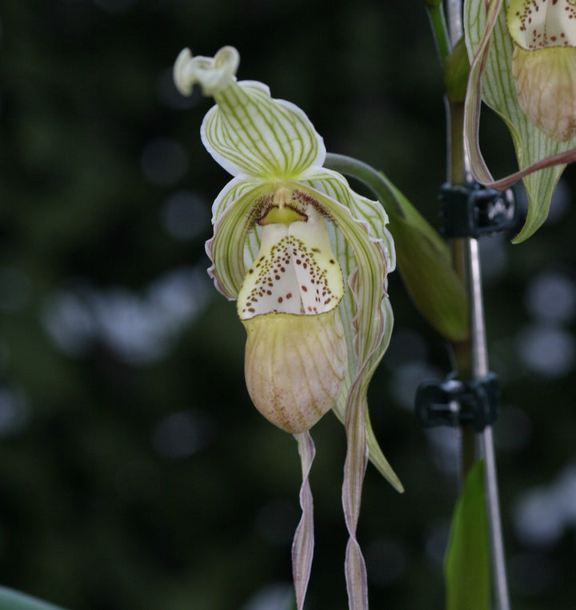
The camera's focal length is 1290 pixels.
Measured in 3D, the distance from the black plastic clip at (458, 402) to the spot at (315, 352) is 0.054 m.
The real-world distance between the spot at (502, 77) and the spot at (290, 261) is approximately 0.084 m.
The spot at (315, 352) sits 0.366 m from the camera.
